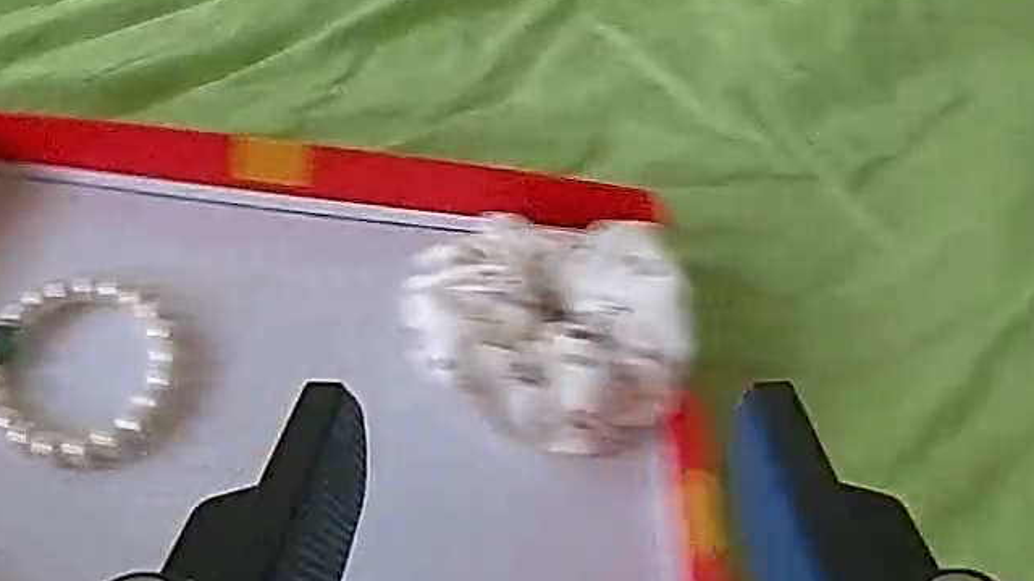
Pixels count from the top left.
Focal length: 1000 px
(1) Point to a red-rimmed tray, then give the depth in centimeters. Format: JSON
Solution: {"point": [304, 157], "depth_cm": 34.1}
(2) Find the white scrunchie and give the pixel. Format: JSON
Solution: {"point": [554, 326]}
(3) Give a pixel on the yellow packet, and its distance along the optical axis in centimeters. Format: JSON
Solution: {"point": null, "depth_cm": null}
